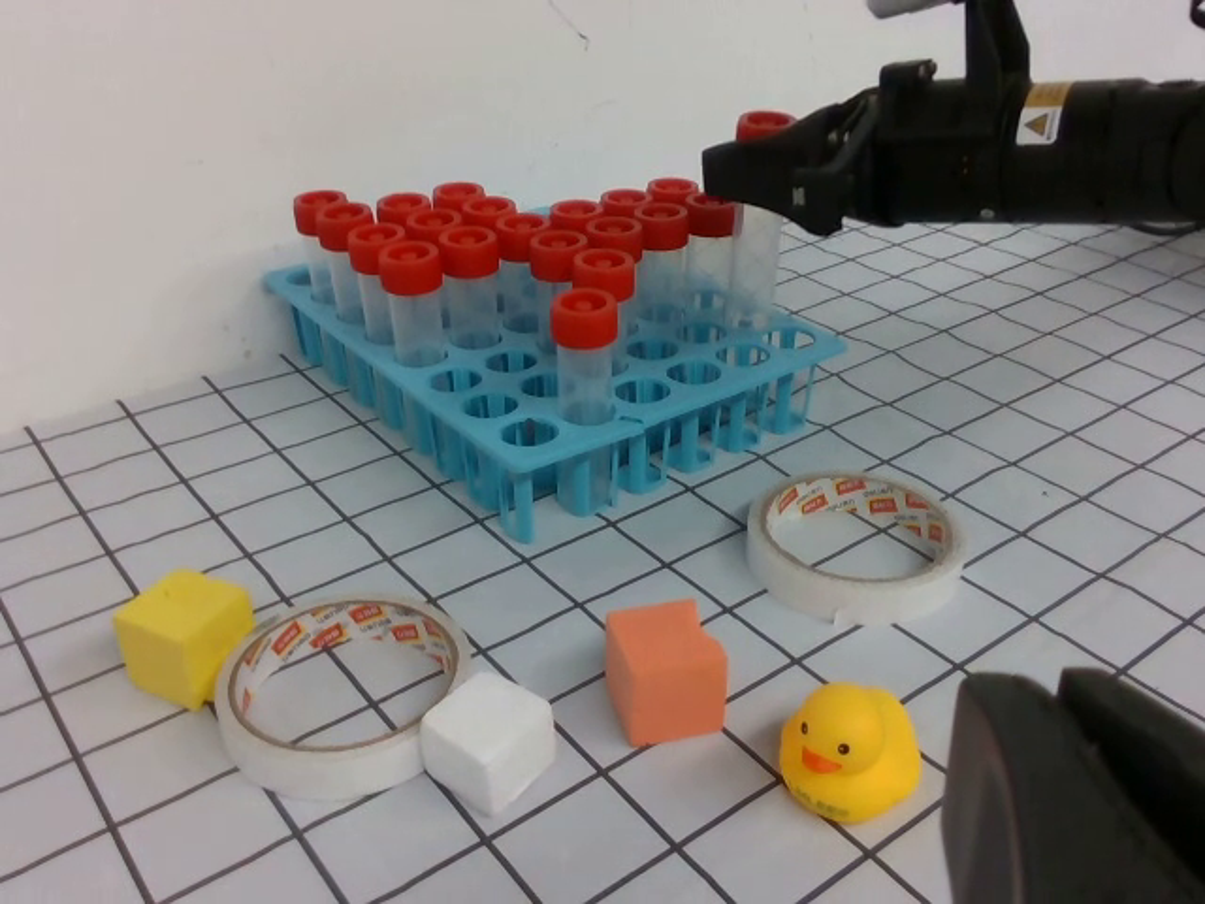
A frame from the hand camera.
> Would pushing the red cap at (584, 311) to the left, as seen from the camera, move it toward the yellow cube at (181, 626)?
yes
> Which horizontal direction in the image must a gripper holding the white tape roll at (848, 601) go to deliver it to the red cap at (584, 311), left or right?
left
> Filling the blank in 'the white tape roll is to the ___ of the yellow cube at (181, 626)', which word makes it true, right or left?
right
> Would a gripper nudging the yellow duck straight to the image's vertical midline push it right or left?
left
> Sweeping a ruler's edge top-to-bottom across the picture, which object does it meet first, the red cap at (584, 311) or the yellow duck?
the red cap
